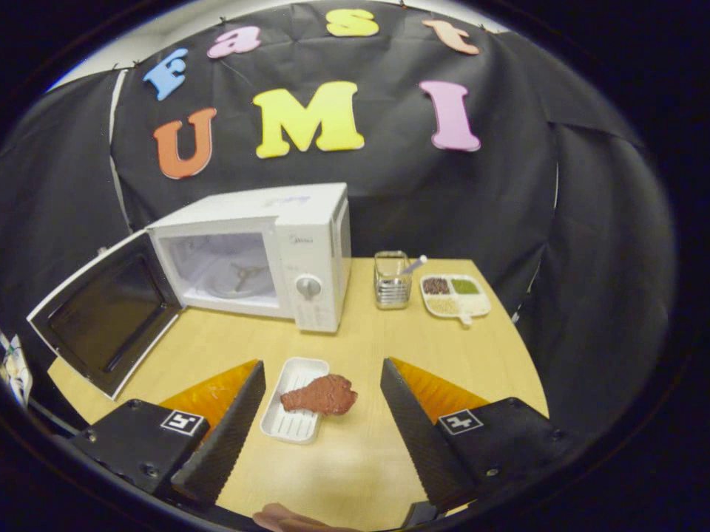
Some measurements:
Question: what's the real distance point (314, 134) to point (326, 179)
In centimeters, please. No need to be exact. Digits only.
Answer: 18

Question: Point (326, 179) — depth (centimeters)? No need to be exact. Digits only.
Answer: 72

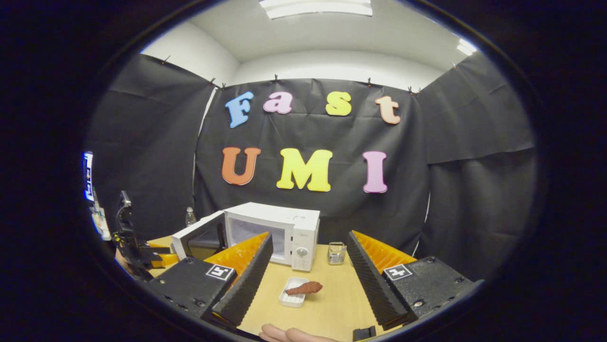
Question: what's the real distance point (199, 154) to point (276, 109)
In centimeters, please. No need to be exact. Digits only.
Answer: 73

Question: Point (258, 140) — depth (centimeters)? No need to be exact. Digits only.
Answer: 108

